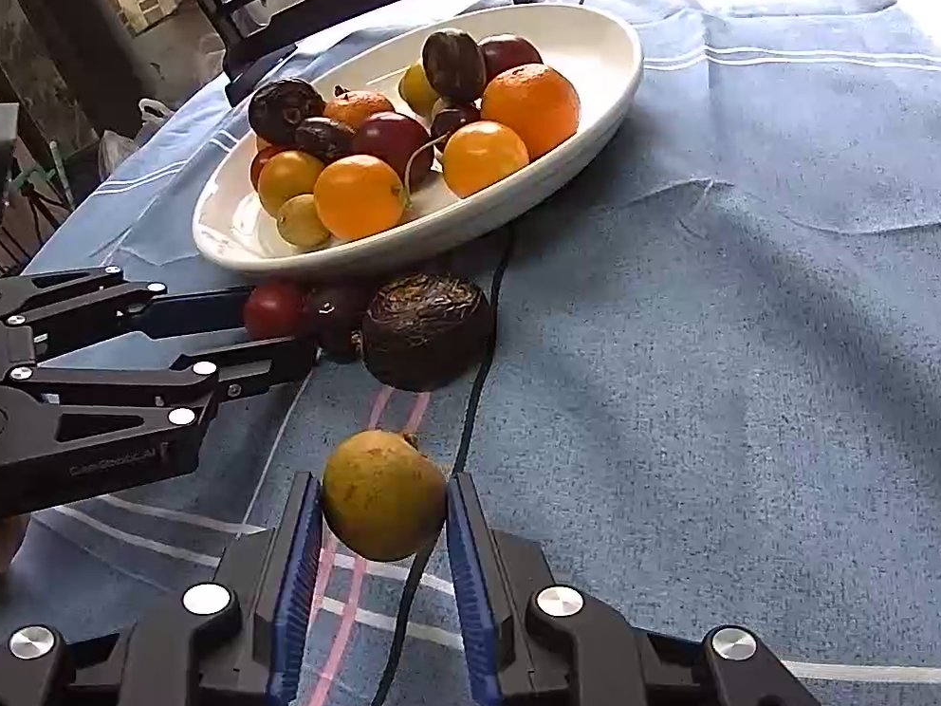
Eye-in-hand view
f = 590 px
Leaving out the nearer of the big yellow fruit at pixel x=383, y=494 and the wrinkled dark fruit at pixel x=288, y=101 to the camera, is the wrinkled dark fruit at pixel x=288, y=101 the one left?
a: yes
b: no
a
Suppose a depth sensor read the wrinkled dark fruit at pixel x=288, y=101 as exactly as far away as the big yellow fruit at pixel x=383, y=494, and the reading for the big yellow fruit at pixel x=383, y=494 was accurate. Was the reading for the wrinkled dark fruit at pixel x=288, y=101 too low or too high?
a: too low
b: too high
a
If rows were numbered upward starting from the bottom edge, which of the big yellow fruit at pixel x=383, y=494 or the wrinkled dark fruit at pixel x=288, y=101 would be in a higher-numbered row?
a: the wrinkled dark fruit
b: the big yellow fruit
a
